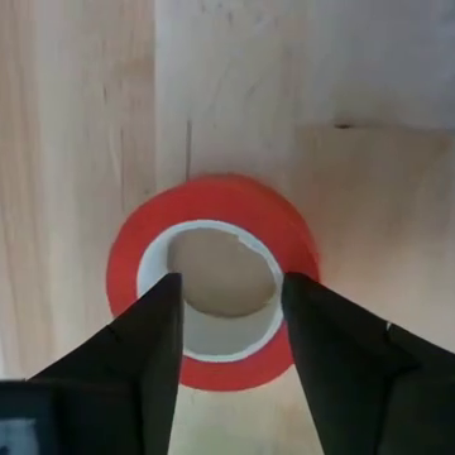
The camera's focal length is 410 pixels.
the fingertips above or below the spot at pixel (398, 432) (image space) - Above
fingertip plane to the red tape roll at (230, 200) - 10 mm
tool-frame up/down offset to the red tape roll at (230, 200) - Up by 24 mm
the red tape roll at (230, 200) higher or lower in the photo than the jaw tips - Higher
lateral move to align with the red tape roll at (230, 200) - Left by 4 mm
